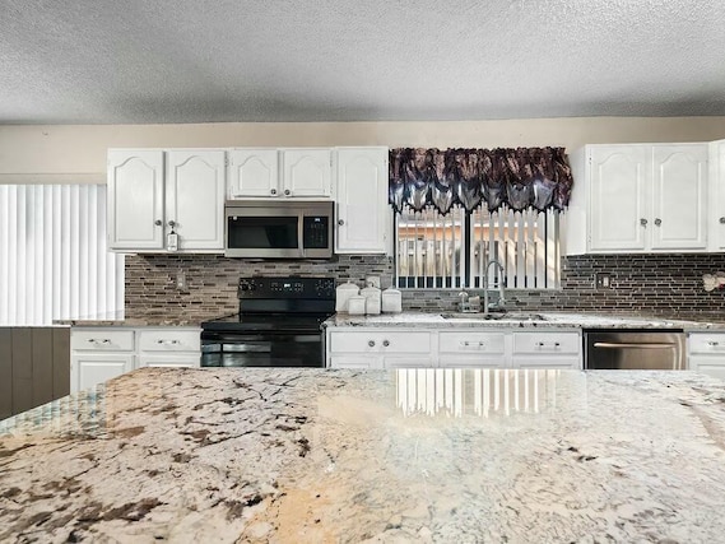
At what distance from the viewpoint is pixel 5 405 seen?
3.95 metres

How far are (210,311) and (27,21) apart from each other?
2.18 metres

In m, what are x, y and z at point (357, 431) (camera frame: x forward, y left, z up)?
(0.84, 0.01, -0.30)

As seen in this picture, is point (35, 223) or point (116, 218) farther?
point (35, 223)

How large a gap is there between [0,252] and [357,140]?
3320 mm

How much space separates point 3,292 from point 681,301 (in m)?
5.74

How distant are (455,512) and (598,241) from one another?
3031 mm

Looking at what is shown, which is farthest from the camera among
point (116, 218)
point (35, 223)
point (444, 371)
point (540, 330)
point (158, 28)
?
point (35, 223)

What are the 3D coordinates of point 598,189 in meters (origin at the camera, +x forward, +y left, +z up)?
(3.09, -1.69, 0.59)

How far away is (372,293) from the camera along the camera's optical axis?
3.33m

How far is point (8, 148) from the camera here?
3.87m

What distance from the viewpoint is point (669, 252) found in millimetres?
3066

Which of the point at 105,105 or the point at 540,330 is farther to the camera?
the point at 105,105

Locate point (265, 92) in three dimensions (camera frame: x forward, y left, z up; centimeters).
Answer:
(307, 67, 125)

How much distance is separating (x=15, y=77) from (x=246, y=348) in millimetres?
2303

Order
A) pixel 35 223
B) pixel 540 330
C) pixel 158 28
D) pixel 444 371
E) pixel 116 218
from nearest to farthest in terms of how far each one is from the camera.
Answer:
pixel 444 371, pixel 158 28, pixel 540 330, pixel 116 218, pixel 35 223

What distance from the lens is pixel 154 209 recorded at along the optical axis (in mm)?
3346

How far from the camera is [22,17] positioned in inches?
87.7

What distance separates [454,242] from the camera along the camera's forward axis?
3580 millimetres

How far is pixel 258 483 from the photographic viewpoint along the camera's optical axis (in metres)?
0.64

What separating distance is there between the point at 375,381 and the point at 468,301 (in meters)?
2.32

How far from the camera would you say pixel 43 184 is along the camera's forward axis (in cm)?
386

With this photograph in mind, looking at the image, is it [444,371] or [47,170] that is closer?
[444,371]
